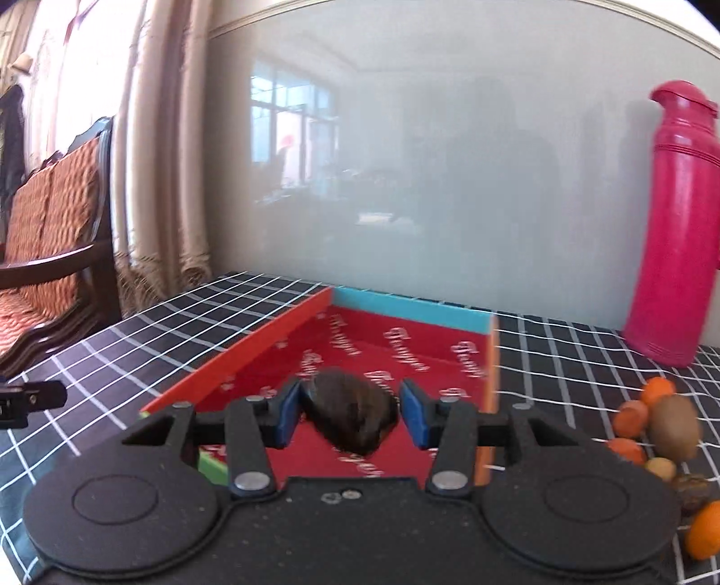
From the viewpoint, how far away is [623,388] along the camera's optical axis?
256mm

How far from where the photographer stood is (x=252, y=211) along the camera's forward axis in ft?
1.982

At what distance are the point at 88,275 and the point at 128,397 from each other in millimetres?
562

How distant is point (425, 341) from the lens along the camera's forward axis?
0.319 metres

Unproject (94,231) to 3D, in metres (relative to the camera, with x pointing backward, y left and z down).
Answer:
(-0.589, 0.596, -0.171)

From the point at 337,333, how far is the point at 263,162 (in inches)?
15.36

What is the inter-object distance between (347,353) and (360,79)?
429 millimetres

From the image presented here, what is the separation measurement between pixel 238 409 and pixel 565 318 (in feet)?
1.656

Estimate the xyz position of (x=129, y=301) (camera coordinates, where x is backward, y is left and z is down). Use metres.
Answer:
(-0.579, 0.460, -0.009)

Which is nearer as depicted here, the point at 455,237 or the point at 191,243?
the point at 455,237

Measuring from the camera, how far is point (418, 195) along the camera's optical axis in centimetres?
48.3

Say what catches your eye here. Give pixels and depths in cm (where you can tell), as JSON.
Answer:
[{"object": "dark fruit", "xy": [353, 416]}, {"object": "red tray", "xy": [411, 310], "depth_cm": 31.8}]

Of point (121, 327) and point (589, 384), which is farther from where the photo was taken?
point (121, 327)

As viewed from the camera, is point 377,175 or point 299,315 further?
point 377,175

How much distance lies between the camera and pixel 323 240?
1.857 feet

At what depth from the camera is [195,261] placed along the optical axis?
1.988 ft

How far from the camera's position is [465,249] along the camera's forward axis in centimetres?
48.0

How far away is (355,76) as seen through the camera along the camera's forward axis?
0.453 meters
